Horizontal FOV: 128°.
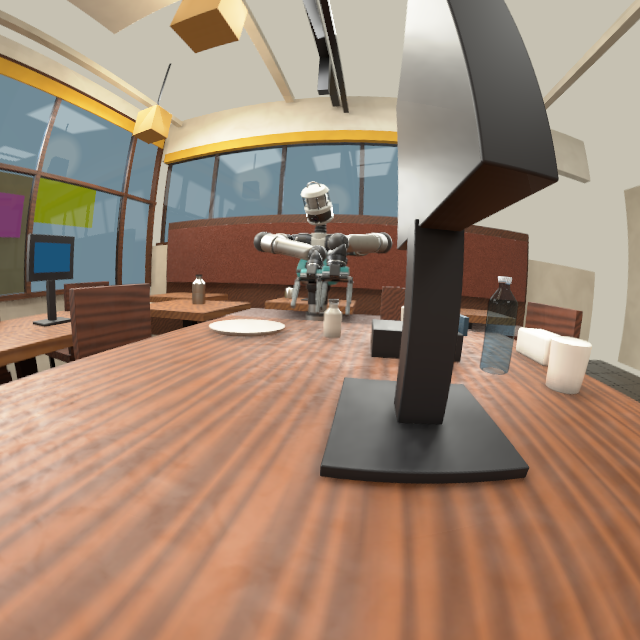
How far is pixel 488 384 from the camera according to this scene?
49.6 cm

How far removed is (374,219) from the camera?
2.733m

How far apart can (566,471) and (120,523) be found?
43.8 cm

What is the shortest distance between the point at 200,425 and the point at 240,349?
387 mm

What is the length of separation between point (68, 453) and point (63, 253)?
53.02 inches

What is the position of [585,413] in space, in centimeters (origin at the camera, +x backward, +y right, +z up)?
(-32.2, 45.6, -16.1)

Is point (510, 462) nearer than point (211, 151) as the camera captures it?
Yes

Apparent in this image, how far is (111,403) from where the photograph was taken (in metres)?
0.336

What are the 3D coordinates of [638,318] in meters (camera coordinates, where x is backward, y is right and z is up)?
(-2.687, 5.455, 0.026)

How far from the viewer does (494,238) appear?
2495 millimetres

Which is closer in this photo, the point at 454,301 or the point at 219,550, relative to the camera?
the point at 219,550

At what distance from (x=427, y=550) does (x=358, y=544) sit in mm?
52

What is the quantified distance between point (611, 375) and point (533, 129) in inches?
191.56

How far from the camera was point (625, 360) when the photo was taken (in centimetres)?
295.8

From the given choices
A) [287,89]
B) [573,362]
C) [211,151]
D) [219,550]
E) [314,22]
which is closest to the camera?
[219,550]

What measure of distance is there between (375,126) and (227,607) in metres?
3.509

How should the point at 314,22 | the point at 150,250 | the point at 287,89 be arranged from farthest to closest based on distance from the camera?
the point at 150,250 > the point at 287,89 > the point at 314,22

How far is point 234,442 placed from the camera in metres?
0.297

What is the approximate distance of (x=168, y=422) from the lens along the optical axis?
31.8 centimetres

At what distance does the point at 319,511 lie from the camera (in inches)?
7.90

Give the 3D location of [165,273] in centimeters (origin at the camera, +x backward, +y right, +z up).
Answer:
(-330.6, -200.1, 60.2)

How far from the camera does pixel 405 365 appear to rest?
1.050 feet

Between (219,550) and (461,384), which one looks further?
(461,384)
